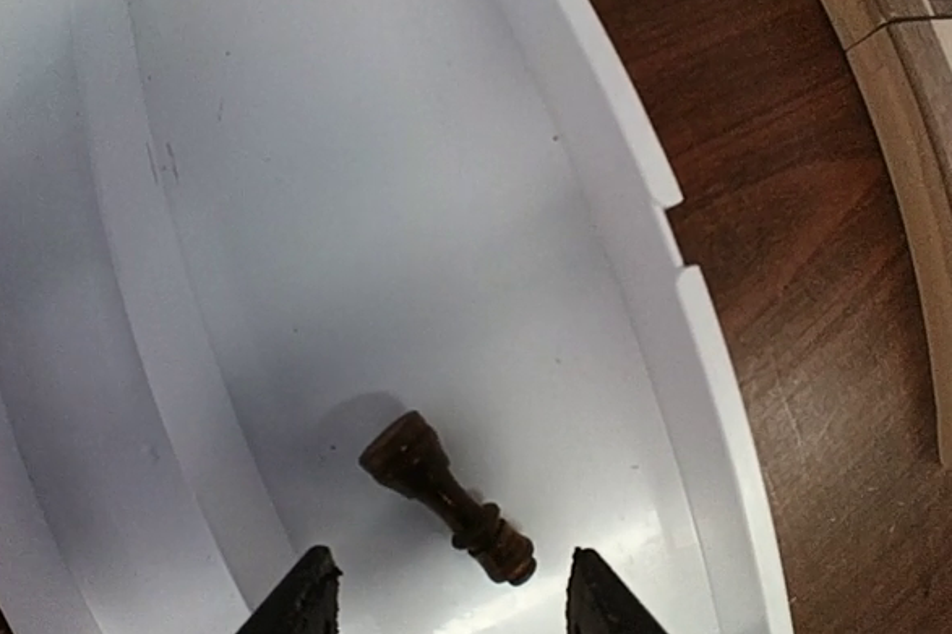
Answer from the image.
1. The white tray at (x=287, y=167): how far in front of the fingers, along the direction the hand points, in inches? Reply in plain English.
The along-axis distance from the fingertips to the white tray at (x=287, y=167) works out to 2.6in.
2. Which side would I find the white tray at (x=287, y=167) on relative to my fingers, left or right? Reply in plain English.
The lateral correction needed for the white tray at (x=287, y=167) is to the left.
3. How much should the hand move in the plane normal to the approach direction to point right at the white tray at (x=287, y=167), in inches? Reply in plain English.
To line the gripper up with the white tray at (x=287, y=167) in its own frame, it should move 1.6in to the left and 2.4in up.
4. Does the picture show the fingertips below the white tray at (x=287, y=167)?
Yes.
